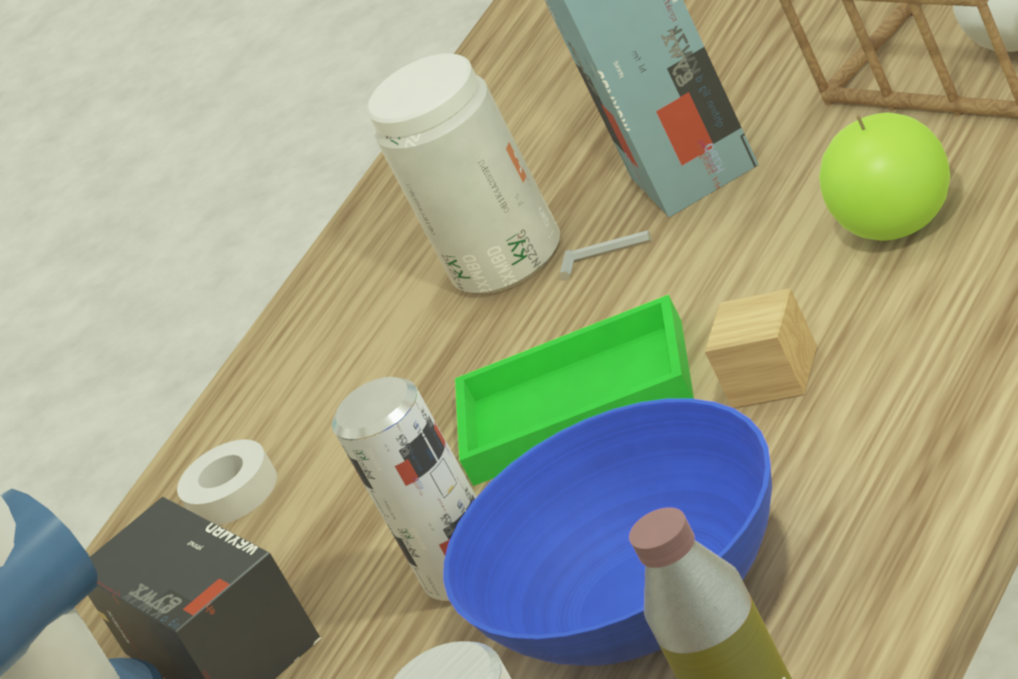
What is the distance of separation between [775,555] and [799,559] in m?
0.017

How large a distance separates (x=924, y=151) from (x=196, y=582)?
1.664ft

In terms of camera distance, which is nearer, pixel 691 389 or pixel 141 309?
pixel 691 389

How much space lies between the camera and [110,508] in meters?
3.893

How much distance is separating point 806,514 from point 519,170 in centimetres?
40.3

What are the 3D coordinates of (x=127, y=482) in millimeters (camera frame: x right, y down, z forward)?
(-445, 167, 3925)

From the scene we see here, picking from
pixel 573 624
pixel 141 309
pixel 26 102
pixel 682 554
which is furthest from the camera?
pixel 26 102

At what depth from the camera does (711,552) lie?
5.508 feet

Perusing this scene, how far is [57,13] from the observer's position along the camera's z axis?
5.119m

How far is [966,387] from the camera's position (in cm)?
191.4

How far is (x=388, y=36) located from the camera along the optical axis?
4576 mm

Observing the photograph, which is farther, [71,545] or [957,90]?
[957,90]

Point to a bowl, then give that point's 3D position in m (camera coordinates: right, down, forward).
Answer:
(584,516), at (0.043, 0.102, 1.929)

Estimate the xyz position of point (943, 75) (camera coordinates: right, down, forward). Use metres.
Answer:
(0.276, -0.168, 2.134)

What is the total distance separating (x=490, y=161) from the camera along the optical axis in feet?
7.105

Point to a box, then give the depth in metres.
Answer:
(198, 599), 1.939 metres

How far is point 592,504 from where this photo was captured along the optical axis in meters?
1.931

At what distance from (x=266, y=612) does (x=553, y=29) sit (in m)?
0.678

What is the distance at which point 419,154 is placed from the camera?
2.152 meters
